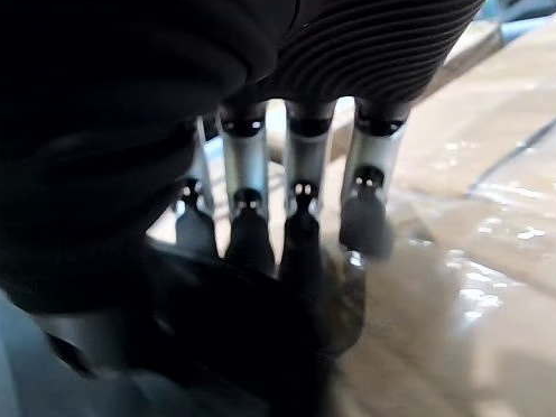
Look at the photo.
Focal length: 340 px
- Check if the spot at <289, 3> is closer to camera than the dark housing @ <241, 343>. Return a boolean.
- true
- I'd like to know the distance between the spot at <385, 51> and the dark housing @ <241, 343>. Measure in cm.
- 10.8 cm or so.
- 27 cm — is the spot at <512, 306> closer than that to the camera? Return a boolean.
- true
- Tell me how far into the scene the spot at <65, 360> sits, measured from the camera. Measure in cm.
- About 11.4 cm from the camera.
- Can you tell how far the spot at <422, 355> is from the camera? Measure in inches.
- The depth is 5.1 in.
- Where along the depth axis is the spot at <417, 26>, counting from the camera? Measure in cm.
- It's 9.8 cm away.
